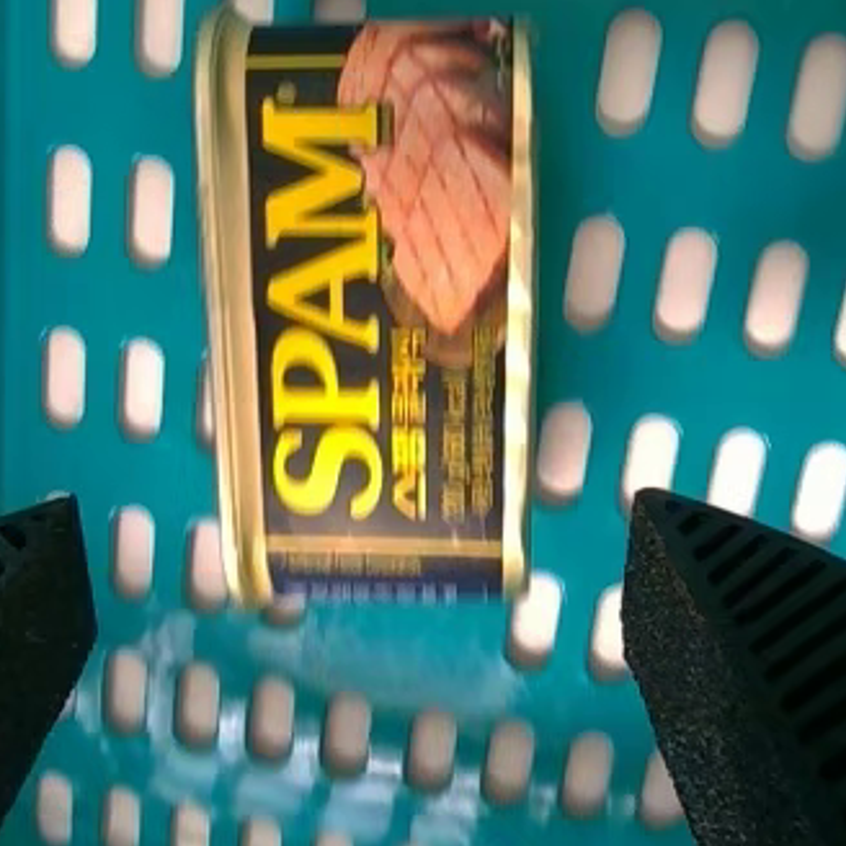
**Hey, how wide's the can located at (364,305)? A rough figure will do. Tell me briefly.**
About 5cm across.

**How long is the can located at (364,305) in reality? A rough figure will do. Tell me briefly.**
About 9cm.

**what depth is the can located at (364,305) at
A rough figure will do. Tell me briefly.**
The can located at (364,305) sits about 15cm away.

